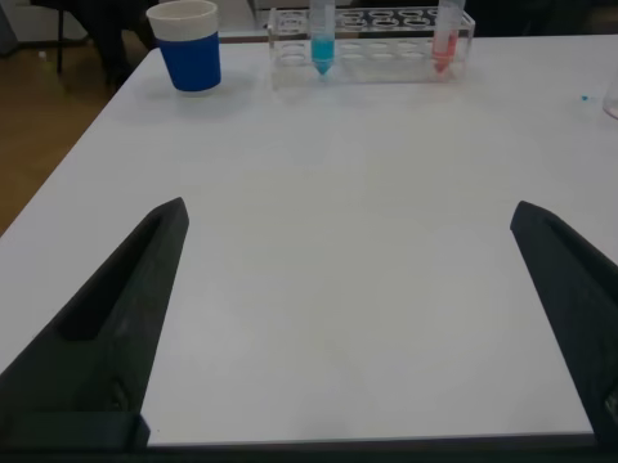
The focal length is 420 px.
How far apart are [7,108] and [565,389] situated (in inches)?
104.25

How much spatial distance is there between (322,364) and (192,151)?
0.263 meters

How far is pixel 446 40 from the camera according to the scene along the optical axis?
0.481 meters

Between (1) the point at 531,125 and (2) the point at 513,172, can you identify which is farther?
(1) the point at 531,125

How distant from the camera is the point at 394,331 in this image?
0.259 m

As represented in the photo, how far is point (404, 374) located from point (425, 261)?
0.299 feet

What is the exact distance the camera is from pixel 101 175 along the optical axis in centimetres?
38.9

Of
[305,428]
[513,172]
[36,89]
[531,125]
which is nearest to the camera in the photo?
[305,428]

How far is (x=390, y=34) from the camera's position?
0.502m

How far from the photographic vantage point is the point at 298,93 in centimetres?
50.3

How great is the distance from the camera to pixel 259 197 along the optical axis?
358mm

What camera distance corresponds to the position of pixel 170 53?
46.4cm

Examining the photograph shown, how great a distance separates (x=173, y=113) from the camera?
0.472 m

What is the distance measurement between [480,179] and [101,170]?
1.152 feet

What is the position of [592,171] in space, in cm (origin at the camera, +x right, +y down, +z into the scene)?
(25.9, -5.5, 37.0)

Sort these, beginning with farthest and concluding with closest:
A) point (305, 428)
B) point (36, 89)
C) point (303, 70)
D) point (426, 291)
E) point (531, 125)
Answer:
point (36, 89) > point (303, 70) > point (531, 125) > point (426, 291) > point (305, 428)

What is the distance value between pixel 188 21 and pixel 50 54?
2.906 meters

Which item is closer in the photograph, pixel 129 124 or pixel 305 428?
pixel 305 428

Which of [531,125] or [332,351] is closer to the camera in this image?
[332,351]

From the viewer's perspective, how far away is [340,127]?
1.438 feet

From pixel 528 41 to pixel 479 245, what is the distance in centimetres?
46.2

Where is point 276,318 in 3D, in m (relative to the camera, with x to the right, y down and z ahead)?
(-0.021, 0.056, 0.269)

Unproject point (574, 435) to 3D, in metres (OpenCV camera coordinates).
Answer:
(0.137, 0.105, 0.209)
